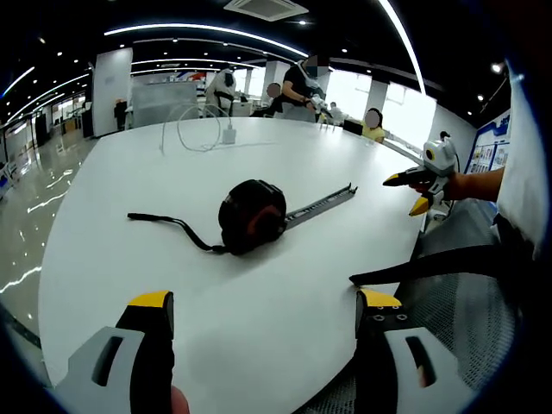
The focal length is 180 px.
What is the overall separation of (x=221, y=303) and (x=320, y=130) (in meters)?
1.365

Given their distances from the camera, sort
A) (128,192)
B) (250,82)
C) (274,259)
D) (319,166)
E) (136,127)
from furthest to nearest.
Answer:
(250,82)
(136,127)
(319,166)
(128,192)
(274,259)

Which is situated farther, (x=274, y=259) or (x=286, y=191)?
(x=286, y=191)

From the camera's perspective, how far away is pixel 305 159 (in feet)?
1.981

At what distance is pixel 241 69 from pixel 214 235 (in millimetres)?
7396

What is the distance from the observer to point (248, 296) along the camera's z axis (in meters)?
0.189

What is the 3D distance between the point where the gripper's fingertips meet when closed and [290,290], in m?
0.101

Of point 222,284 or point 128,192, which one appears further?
point 128,192

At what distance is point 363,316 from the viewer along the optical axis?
78 millimetres

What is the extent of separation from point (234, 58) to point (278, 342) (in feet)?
23.800

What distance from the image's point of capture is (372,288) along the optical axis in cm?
21.5

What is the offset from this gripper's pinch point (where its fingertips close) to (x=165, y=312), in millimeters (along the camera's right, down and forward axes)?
(-60, -4, -41)

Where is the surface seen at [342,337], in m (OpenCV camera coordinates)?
(0.081, 0.145, 0.161)

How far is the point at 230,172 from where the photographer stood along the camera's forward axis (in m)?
0.427

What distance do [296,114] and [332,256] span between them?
63.82 inches

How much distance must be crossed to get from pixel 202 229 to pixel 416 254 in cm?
41.2

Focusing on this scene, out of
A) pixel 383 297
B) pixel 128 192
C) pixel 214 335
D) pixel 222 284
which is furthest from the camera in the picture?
pixel 128 192

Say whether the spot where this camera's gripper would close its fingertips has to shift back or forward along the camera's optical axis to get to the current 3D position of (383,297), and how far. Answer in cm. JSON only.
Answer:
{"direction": "back", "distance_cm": 2.9}

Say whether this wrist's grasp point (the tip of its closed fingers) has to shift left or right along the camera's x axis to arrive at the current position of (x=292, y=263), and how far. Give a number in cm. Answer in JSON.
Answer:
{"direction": "right", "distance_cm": 2.5}

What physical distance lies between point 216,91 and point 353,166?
2.544 meters

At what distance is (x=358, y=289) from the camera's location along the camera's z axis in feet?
0.710

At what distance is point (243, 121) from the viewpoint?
1.048m

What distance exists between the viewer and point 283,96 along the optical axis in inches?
57.16

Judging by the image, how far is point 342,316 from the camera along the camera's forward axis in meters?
0.184

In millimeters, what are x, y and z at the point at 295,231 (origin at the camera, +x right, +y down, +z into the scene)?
(37, 34, 293)

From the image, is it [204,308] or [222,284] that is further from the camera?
[222,284]

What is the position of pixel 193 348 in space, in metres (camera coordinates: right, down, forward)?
(-0.076, 0.134, 0.127)
